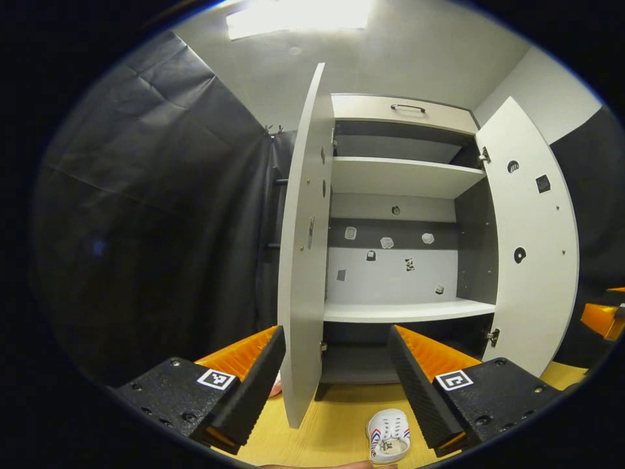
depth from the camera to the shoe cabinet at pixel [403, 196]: 70.1cm
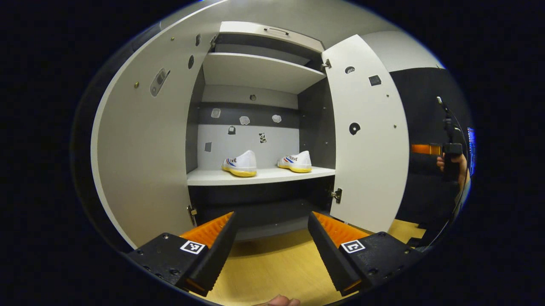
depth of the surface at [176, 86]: 15.7cm
